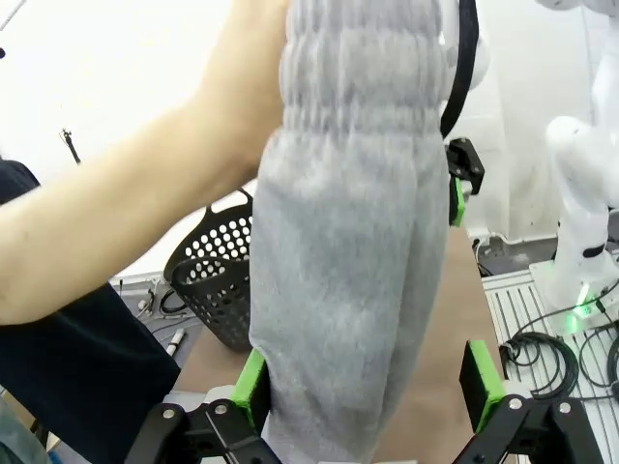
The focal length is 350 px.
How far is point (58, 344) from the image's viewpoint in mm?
443

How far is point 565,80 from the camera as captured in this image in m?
1.262

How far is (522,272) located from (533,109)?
110.3cm

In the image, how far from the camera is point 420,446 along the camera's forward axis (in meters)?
0.396

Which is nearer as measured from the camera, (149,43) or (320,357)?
(320,357)

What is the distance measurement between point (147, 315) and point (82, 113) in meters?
1.513

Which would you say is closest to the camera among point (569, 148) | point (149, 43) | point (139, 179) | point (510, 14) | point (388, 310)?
point (388, 310)

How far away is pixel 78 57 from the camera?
1627 millimetres

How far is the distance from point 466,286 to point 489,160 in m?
1.258

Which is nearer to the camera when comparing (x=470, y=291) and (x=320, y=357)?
(x=320, y=357)

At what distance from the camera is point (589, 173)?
0.443 m

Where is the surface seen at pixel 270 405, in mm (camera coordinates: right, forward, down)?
(-14, 115, 61)

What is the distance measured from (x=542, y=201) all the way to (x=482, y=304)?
1496 mm

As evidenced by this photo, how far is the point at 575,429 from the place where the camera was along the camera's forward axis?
6.5 cm

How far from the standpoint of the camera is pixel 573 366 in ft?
1.647

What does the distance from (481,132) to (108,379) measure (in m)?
1.752

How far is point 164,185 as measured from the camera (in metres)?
0.150

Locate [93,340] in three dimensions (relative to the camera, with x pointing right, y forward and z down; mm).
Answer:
(-371, 504, 179)

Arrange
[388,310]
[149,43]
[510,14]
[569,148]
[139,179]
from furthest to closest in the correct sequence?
[149,43] → [510,14] → [569,148] → [139,179] → [388,310]

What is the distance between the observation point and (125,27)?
1.511 m

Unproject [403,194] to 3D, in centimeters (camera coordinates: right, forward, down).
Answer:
(2.2, 8.1, -1.0)

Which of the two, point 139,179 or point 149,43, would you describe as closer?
point 139,179

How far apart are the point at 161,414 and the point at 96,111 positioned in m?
2.320
